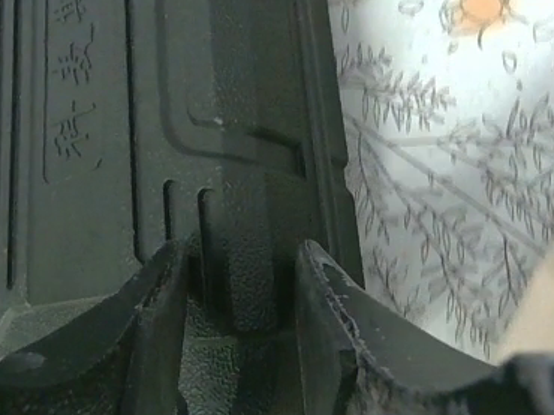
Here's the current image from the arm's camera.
distance from camera to the spot at (x=490, y=113) (m)? Roughly 0.179 meters from the viewpoint.
Quick one: depth of the spot at (x=394, y=298) (m)? Somewhere near 0.189 meters.
What is the true 3D distance from the spot at (x=289, y=297) to the spot at (x=472, y=17) (m)? 0.108 meters or so.
For the spot at (x=211, y=367) and the spot at (x=440, y=114), whose distance to the camera is larger? The spot at (x=440, y=114) is deeper.
How far from the spot at (x=490, y=113) is the spot at (x=440, y=114) (m)? They're about 0.015 meters apart.
Range to the spot at (x=289, y=297) (m)? 0.144 meters.
Please estimate how far the spot at (x=211, y=367) lies from the spot at (x=394, y=298). (in m) roughly 0.072 meters
Distance of the spot at (x=448, y=155) from the lens (m)? I'd estimate 0.184 meters.
